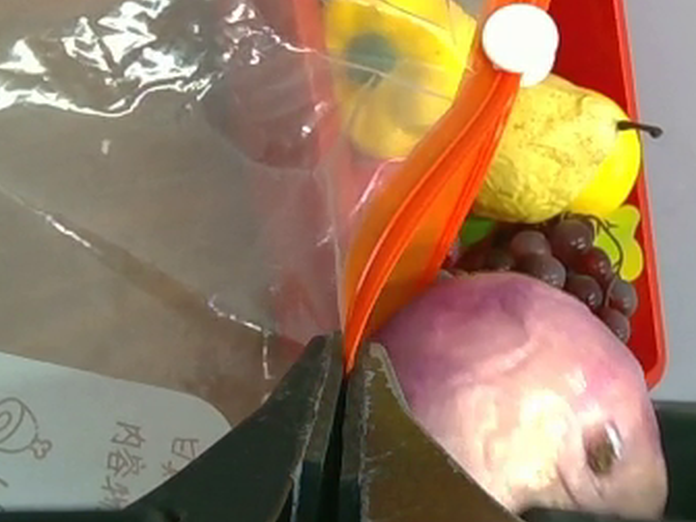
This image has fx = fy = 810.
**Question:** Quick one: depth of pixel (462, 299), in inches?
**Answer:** 6.3

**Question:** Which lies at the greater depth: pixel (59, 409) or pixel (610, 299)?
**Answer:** pixel (610, 299)

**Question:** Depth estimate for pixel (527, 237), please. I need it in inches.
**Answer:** 14.7

